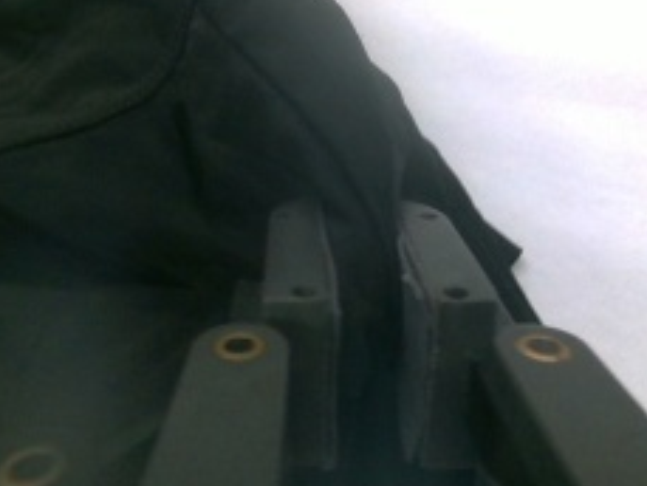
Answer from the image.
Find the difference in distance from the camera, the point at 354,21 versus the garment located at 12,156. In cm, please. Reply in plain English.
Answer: 3.9 centimeters farther.
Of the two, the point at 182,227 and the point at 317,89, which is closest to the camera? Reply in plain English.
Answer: The closer one is the point at 317,89.
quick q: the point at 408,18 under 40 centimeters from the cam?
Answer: Yes
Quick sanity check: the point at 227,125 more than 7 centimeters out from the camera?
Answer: Yes
